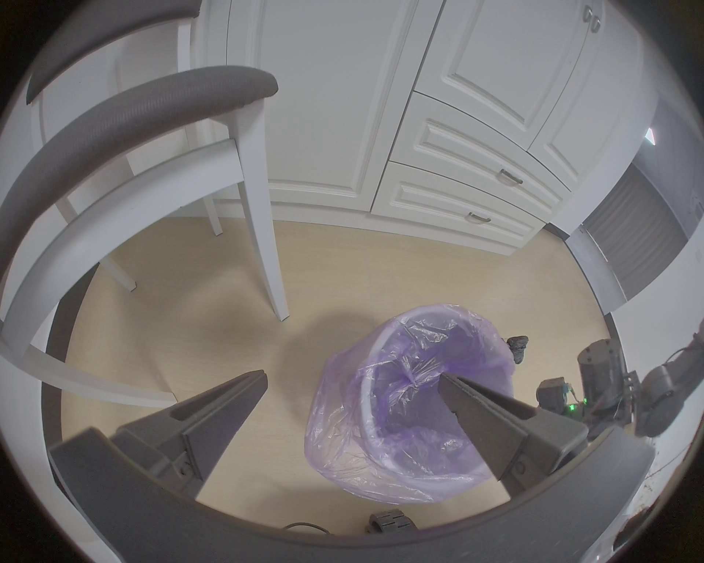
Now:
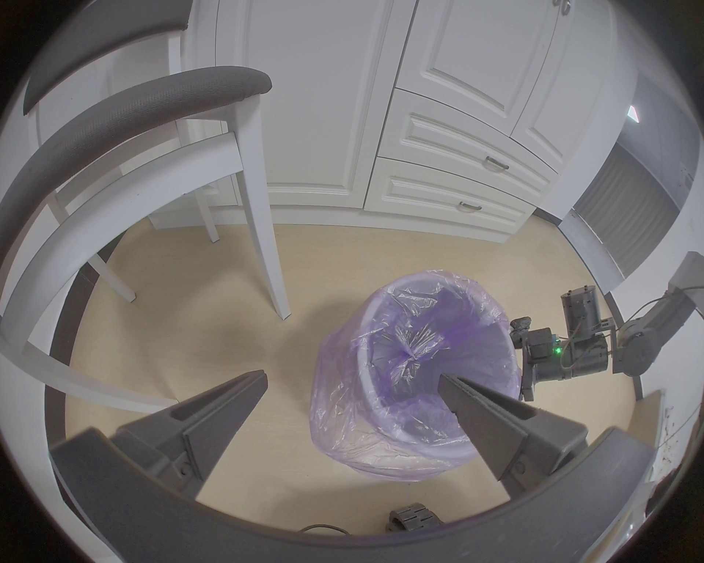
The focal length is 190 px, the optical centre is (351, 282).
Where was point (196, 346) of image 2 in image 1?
[193, 340]
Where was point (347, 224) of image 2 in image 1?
[353, 225]
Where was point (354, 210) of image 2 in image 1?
[360, 213]
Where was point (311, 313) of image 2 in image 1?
[310, 316]
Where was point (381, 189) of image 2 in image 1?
[390, 194]
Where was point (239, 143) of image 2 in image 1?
[240, 151]
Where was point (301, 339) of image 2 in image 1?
[297, 342]
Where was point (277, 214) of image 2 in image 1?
[279, 212]
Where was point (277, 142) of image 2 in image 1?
[286, 139]
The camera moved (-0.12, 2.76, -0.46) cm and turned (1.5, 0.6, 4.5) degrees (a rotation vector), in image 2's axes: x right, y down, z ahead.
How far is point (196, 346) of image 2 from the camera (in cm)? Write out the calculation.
Same point in image 1: (193, 340)
Lens distortion: too large to triangulate
Depth ~ 35.2 cm
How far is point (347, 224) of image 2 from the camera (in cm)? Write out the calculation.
Same point in image 1: (353, 225)
Lens distortion: small
With the camera's turn undone = (353, 225) rotated by (-1.5, -0.6, -4.5) degrees = (347, 230)
Parallax in y = 230 - 224 = 6 px, too small to triangulate
Depth ~ 66.1 cm
